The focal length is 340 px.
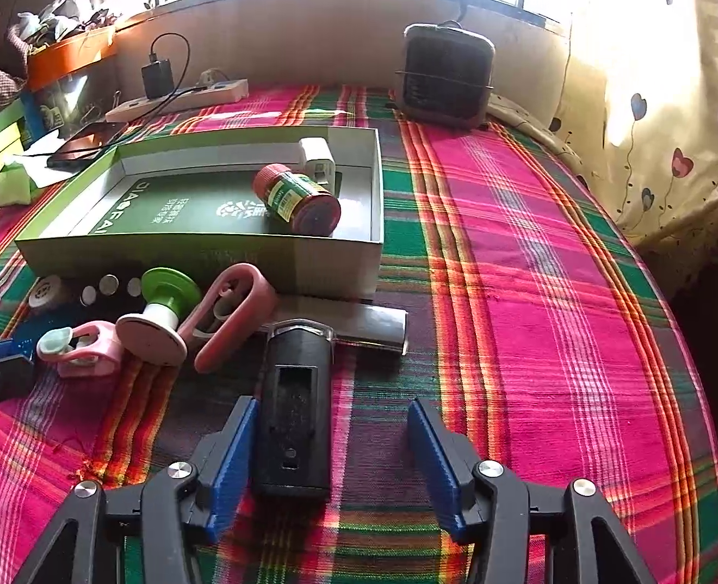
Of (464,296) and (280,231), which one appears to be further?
(280,231)

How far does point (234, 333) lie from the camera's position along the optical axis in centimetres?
12.5

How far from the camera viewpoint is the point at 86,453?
0.308ft

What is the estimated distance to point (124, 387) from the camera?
0.119 metres

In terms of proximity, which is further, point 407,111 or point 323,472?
point 407,111

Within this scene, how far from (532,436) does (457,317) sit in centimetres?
6.8

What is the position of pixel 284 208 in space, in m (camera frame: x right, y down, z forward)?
(-0.040, -0.046, 0.174)

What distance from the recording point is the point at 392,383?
0.135 m

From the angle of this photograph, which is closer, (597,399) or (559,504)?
(559,504)

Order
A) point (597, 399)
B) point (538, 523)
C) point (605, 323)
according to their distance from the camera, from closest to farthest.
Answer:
1. point (538, 523)
2. point (597, 399)
3. point (605, 323)

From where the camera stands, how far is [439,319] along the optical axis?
0.160m

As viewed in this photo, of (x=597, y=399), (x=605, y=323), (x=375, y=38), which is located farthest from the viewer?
(x=375, y=38)

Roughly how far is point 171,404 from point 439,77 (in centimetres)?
41.7

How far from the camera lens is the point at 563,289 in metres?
0.186

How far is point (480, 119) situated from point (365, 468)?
16.16 inches

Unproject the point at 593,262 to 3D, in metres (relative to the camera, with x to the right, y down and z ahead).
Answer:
(0.181, -0.027, 0.212)

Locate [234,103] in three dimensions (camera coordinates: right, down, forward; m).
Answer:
(-0.183, -0.295, 0.429)

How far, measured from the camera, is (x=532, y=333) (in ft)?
0.521

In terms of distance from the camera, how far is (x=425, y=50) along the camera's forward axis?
320 mm

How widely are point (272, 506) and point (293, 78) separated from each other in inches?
25.37

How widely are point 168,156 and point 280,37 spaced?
0.409 m

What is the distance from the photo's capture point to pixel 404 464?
0.111m
